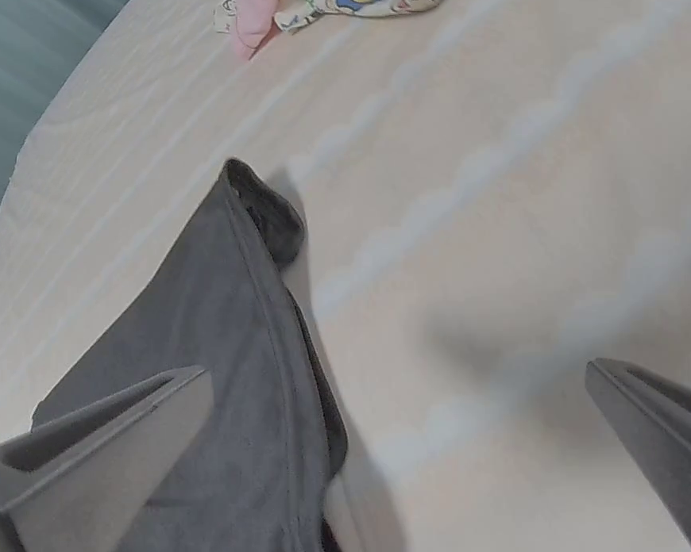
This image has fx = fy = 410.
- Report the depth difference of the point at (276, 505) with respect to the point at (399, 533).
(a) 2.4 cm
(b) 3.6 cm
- (a) 2.4 cm
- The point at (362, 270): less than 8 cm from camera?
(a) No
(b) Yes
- (a) No
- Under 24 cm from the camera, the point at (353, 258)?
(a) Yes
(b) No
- (a) Yes
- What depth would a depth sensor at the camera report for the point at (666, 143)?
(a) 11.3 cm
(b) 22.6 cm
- (a) 11.3 cm
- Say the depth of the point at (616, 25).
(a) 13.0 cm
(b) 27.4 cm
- (a) 13.0 cm
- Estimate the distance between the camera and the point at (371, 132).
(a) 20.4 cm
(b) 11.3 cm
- (a) 20.4 cm
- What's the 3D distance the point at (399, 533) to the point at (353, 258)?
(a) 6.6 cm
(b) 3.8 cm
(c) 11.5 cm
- (c) 11.5 cm
